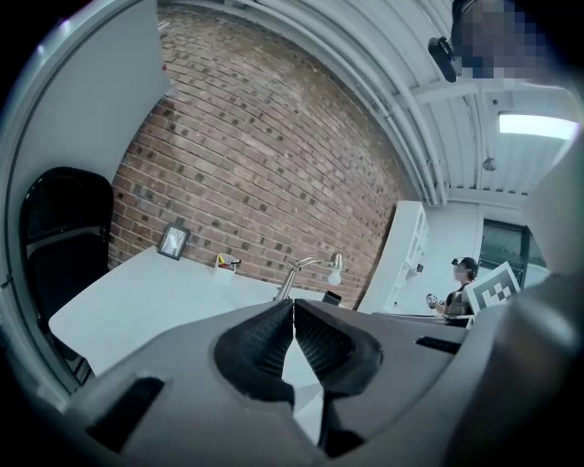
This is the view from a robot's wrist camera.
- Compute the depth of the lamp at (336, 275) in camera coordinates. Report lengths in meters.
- 0.497 meters
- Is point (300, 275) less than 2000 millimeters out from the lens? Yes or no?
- yes
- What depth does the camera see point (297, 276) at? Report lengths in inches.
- 36.8 inches
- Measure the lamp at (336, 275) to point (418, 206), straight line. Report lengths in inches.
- 54.7 inches
